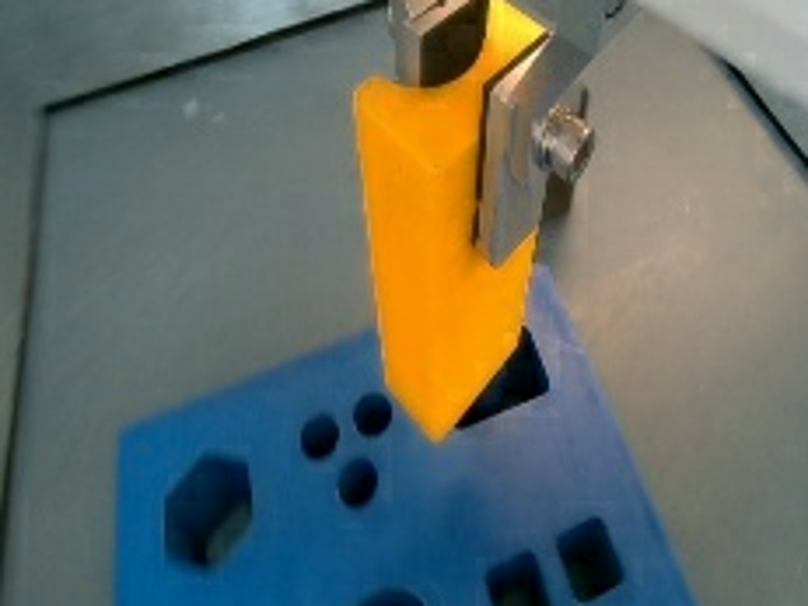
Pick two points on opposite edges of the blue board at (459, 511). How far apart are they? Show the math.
Physical size ≈ 23.7 cm
Edges: (120, 511), (652, 511)
Apparent size = 652 − 120 = 532 px
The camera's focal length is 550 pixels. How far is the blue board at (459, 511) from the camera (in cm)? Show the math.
Depth = focal length × physical size ÷ apparent size = 550 × 23.7 ÷ 532 = 24.5 cm
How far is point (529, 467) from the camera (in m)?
0.248
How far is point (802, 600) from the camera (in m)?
0.264
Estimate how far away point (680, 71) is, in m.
0.437
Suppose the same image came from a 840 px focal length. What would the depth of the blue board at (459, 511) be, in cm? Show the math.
Depth = focal length × physical size ÷ apparent size = 840 × 23.7 ÷ 532 = 37.4 cm
